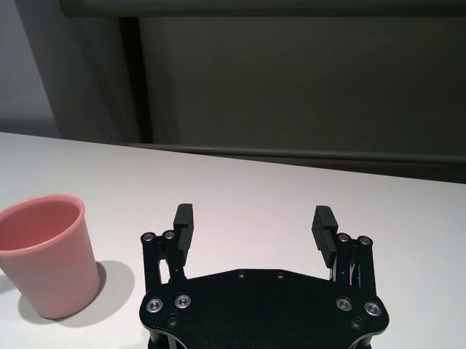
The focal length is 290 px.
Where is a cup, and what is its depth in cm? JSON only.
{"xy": [47, 259], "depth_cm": 19.8}
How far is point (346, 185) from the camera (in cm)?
40.9
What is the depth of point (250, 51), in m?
0.831
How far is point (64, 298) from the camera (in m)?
0.223
